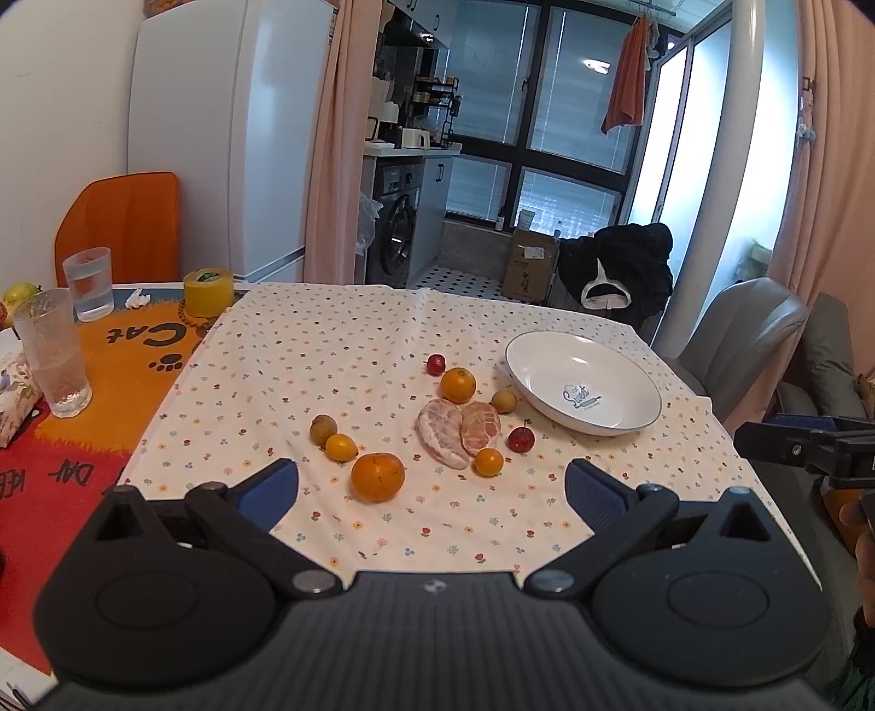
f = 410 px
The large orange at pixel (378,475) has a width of 0.043 meters.
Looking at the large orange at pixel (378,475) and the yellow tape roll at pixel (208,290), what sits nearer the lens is the large orange.
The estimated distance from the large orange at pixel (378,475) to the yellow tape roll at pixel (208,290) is 0.399 meters.
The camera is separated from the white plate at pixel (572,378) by 0.523 meters.
